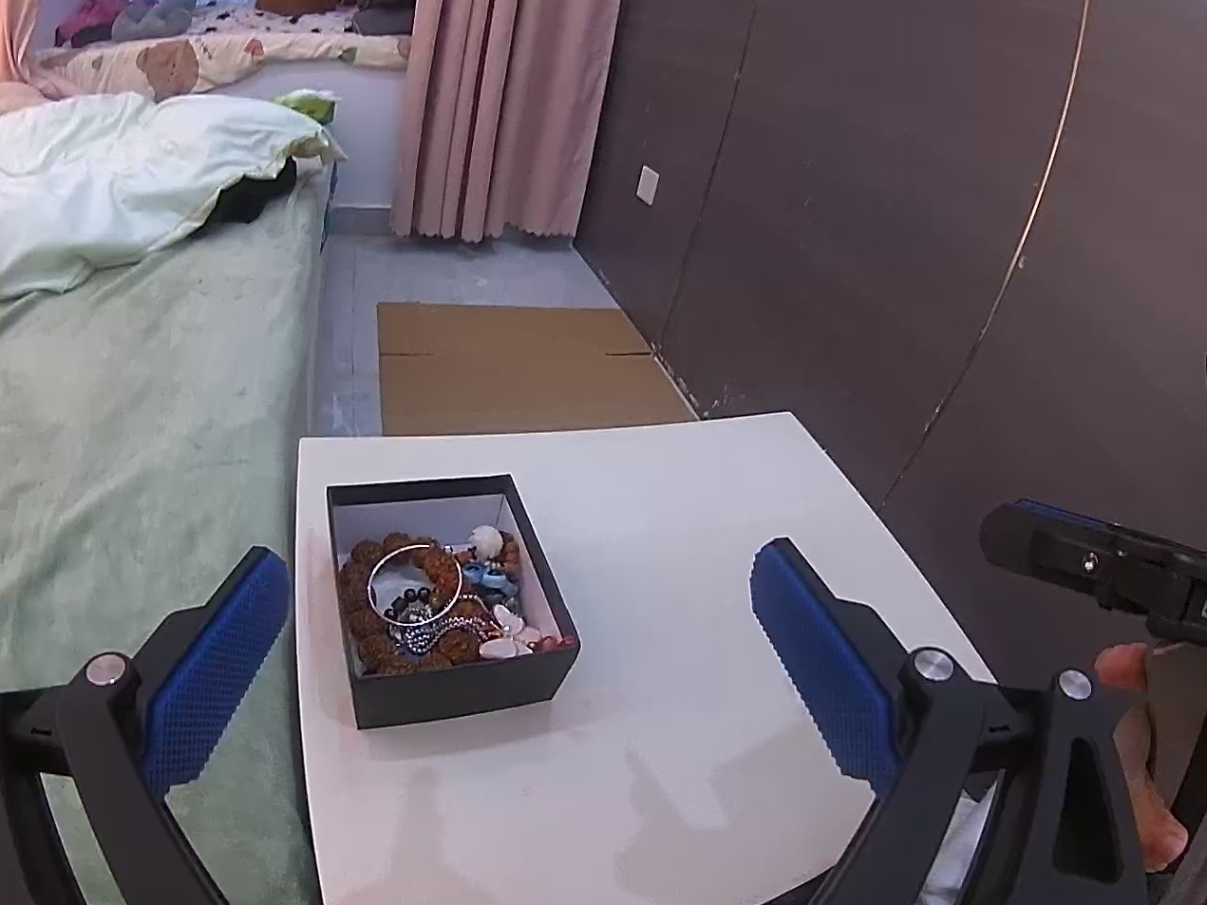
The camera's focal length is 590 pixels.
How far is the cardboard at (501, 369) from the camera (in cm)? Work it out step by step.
True size ≈ 69.4 cm
Endpoints: (380, 369), (662, 369)
Size in the image = 662 − 380 = 282 px
Distance = focal length × true size / size in the image = 590 × 69.4 / 282 = 145.2 cm
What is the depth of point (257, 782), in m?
0.212
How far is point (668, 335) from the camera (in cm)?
145.0
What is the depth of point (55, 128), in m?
0.814
